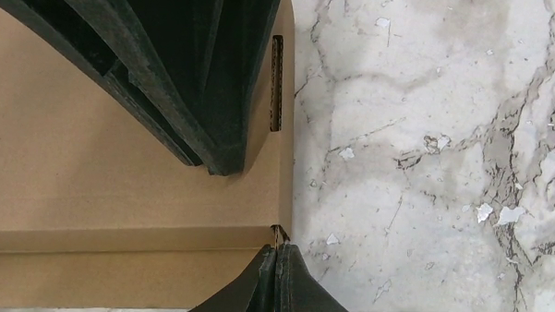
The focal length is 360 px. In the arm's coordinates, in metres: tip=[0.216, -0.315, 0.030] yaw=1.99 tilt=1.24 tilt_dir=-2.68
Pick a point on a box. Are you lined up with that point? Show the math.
Box: pixel (109, 223)
Spot straight below the gripper: (285, 261)
Gap right in the image ≈ -0.068 m
Gap up in the image ≈ 0.012 m
Image right, in the arm's axes = (cos(yaw), sin(yaw)) = (cos(1.99), sin(1.99)) = (-0.407, 0.913)
Image up, in the arm's axes = (-sin(yaw), cos(yaw)) = (-0.913, -0.407)
Move = gap right × image right + gap up × image up = -0.068 × (-0.407, 0.913) + 0.012 × (-0.913, -0.407) = (0.017, -0.067) m
Goal = tip + move = (0.216, -0.315) + (0.017, -0.067) = (0.233, -0.382) m
Distance to move = √(0.017² + (-0.067)²) = 0.069 m
Lined up (within 0.02 m)? 0.069 ≥ 0.02, so no
